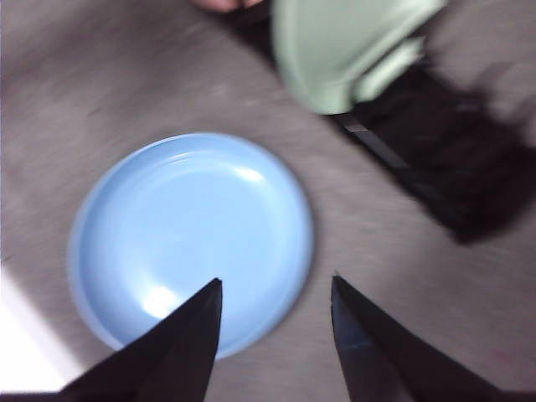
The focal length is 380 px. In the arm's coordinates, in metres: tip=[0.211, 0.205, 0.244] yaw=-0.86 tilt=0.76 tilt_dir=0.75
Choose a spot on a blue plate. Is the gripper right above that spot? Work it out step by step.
Blue plate: at (199, 207)
Going straight down, the gripper lands at: (281, 329)
Error right in the image ≈ -0.077 m
Error up in the image ≈ 0.106 m
Image right, in the arm's axes = (cos(yaw), sin(yaw)) = (cos(-0.86), sin(-0.86)) = (0.652, -0.758)
Image up, in the arm's axes = (-sin(yaw), cos(yaw)) = (0.758, 0.652)
Move = error right × image right + error up × image up = -0.077 × (0.652, -0.758) + 0.106 × (0.758, 0.652) = (0.030, 0.127) m
Goal = tip + move = (0.211, 0.205) + (0.030, 0.127) = (0.241, 0.332) m
Distance to move = √(0.030² + 0.127²) = 0.130 m
Lined up (within 0.02 m)? 0.130 ≥ 0.02, so no
